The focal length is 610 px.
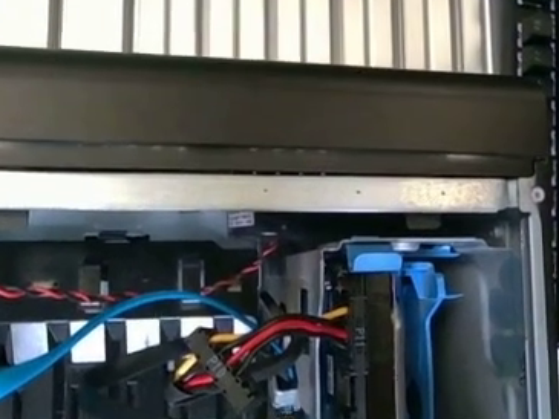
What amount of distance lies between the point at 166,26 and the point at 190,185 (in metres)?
0.209

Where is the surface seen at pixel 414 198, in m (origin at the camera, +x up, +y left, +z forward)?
(0.004, -0.042, 0.185)

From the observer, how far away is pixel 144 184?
173 mm

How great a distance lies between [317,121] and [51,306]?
124mm

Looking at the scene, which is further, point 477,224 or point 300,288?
point 300,288

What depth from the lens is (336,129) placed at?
0.600 ft

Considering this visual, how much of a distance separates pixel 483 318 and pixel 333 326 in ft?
0.260

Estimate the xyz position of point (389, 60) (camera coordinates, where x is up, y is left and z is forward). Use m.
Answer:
(0.094, -0.070, 0.374)

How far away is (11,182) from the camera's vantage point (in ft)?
0.551

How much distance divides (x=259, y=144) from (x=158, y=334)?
99 mm

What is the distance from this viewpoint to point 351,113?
0.605ft

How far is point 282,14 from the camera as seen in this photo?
36.6cm

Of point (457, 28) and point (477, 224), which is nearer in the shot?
point (477, 224)

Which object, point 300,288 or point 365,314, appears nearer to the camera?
point 365,314

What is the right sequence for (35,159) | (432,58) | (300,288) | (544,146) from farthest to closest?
(432,58), (300,288), (544,146), (35,159)

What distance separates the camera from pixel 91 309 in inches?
8.91

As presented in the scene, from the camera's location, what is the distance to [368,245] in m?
0.196

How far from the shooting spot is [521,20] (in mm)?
361

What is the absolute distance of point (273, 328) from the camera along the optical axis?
0.162 metres

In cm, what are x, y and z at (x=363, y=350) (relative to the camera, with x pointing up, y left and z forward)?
(-4.4, -2.6, 18.6)

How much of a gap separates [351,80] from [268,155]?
36 mm

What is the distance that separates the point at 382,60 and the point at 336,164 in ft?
0.696

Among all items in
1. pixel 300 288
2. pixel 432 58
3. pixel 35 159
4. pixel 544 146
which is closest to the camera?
pixel 35 159
